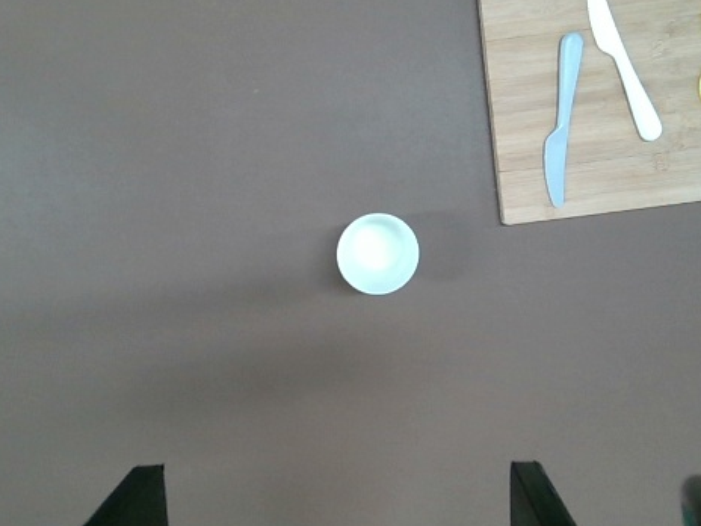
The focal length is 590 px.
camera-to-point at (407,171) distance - 62 cm
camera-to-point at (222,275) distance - 64 cm
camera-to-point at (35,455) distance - 68 cm
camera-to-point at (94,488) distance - 68 cm
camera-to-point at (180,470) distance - 67 cm
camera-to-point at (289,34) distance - 60 cm
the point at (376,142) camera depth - 61 cm
